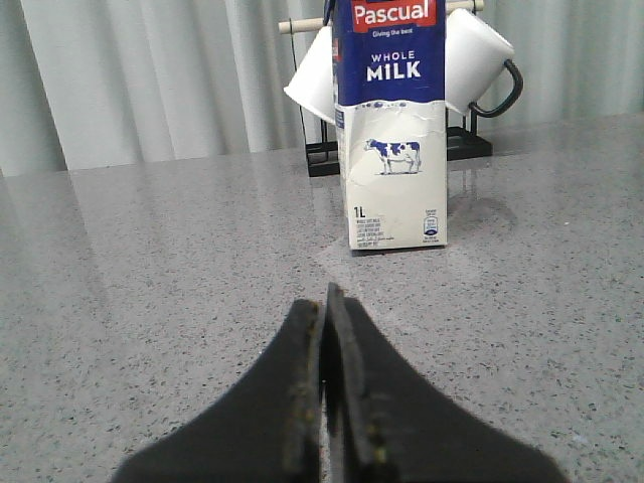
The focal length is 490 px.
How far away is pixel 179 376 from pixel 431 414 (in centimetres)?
21.9

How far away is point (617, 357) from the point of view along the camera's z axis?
0.781ft

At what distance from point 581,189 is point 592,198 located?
2.7 centimetres

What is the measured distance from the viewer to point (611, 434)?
197mm

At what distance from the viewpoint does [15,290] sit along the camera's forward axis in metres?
0.389

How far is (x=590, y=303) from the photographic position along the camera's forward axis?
0.284 metres

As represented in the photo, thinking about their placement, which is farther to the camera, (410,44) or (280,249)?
(280,249)

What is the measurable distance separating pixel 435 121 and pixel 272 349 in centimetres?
27.6

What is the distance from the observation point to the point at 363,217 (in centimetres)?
36.4

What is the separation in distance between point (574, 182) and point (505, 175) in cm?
6.8

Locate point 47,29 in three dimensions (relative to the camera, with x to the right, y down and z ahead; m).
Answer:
(-0.396, -0.273, 0.717)

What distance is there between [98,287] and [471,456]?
36.9 centimetres

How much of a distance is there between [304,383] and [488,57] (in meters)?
0.526

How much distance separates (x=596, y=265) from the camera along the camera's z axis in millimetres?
325

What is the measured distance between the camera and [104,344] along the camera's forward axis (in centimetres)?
29.9

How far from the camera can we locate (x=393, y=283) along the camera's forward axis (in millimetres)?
330

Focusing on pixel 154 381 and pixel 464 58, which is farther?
pixel 464 58

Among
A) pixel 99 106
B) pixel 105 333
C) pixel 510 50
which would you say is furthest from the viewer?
pixel 99 106

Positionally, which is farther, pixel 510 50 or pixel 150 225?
pixel 510 50

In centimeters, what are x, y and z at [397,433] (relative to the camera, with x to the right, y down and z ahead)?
(1.0, 2.8, 6.5)

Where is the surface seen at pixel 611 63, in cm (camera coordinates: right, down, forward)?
(44.0, -23.7, 75.8)

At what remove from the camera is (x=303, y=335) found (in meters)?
0.098

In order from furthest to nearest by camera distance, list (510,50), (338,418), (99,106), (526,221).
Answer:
(99,106) → (510,50) → (526,221) → (338,418)
